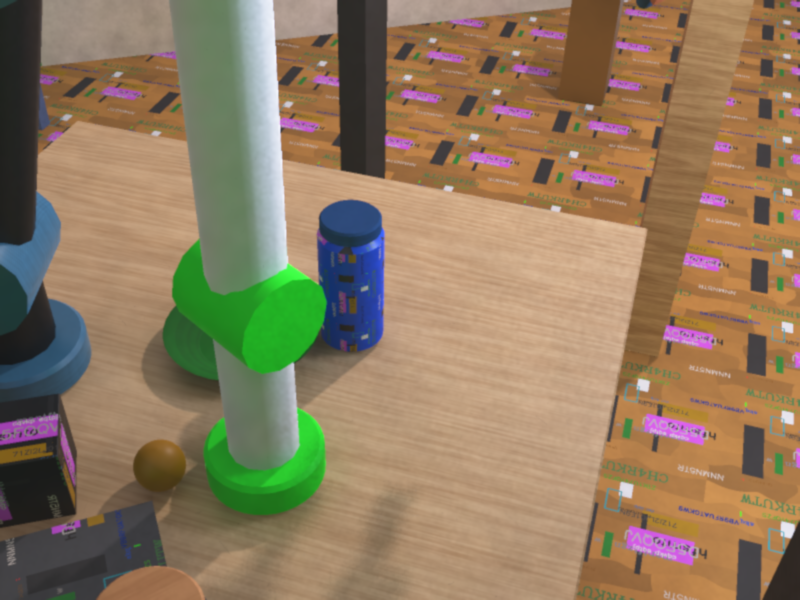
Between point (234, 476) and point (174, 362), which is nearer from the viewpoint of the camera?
point (234, 476)

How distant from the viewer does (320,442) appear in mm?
793

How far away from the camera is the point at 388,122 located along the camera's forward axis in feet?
9.425

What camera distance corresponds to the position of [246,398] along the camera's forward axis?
0.716m

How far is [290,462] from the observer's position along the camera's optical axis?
2.542 ft

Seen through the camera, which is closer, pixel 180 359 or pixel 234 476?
pixel 234 476

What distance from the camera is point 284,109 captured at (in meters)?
2.920

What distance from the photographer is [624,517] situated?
5.799ft

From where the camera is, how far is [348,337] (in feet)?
2.978

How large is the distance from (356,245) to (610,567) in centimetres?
107.2

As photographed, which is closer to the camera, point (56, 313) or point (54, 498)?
point (54, 498)

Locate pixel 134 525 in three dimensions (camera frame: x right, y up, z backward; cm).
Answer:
(-20.9, -17.7, -74.7)

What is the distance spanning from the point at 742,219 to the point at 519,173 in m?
0.608

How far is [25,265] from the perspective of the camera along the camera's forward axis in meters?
0.787

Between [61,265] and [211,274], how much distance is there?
1.447 feet

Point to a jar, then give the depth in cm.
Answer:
[351, 274], 85.8 cm

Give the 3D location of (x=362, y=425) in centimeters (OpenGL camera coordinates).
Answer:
(-3.4, -11.3, -85.5)

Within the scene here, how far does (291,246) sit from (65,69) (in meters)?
2.356
